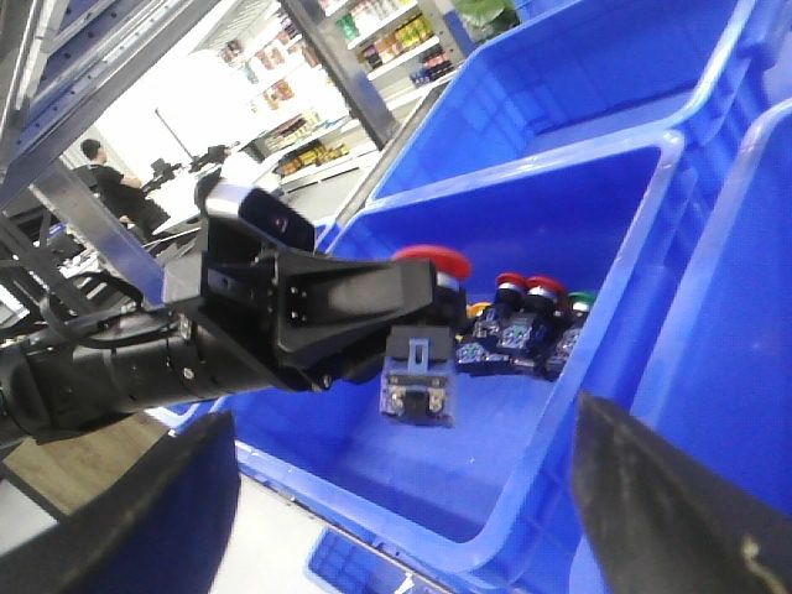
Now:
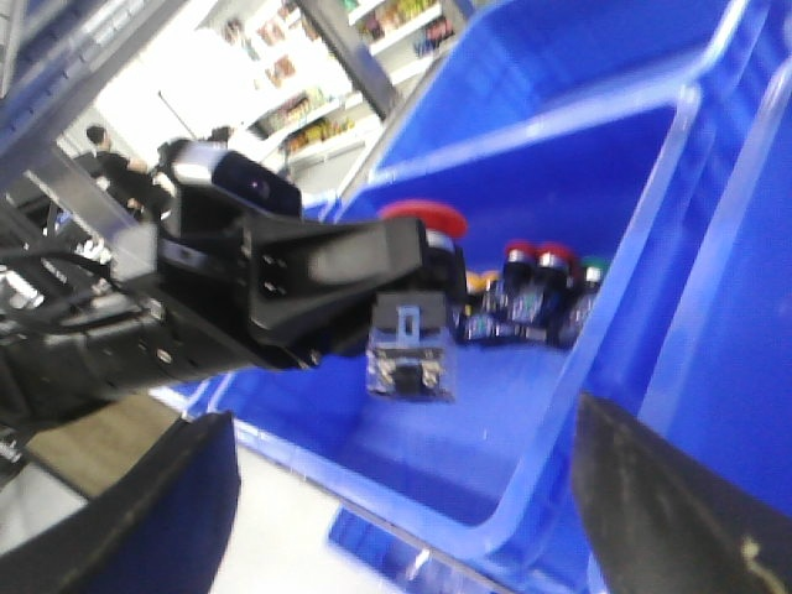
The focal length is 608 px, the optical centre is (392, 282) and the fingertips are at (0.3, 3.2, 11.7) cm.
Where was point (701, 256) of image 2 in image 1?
[680, 293]
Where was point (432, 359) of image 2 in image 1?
[438, 387]
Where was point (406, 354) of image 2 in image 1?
[415, 382]
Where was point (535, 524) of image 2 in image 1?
[520, 541]
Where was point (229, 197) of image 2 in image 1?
[252, 230]
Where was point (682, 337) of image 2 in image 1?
[661, 368]
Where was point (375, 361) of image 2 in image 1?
[387, 387]
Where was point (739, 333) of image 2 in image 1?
[714, 366]
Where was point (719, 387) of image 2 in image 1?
[694, 417]
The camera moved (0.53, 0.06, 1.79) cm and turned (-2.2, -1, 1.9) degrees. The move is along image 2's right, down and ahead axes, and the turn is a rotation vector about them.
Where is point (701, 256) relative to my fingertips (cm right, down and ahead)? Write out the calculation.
In image 1: (680, 293)
Lens distortion: small
Corrected for the turn = (680, 293) rotated by (2.2, 1, -1.9) degrees = (693, 260)
Disparity in x = 693 − 701 = -8 px, too small to triangulate
Estimated depth ≈ 30.0 cm
Right of the camera = (x − centre x) × depth / focal length = (701 − 392) × 30.0 / 608 = 15.2 cm
Down from the camera = (y − centre y) × depth / focal length = (256 − 282) × 30.0 / 608 = -1.3 cm
Offset = (right, down, depth) − fingertips = (15.2, -1.3, 30.0) − (0.3, 3.2, 11.7) = (14.9, -4.5, 18.3) cm
Between the fingers? no
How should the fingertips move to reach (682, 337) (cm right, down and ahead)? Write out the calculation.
In image 1: (661, 368)
Lens distortion: small
Corrected for the turn = (661, 368) rotated by (2.2, 1, -1.9) degrees = (675, 336)
Disparity in x = 675 − 682 = -7 px, too small to triangulate
Estimated depth ≈ 27.8 cm
Right of the camera ≈ 13.1 cm
Down from the camera ≈ 2.5 cm
Offset = (right, down, depth) − fingertips = (13.1, 2.5, 27.8) − (0.3, 3.2, 11.7) = (12.8, -0.7, 16.1) cm
Between the fingers? no
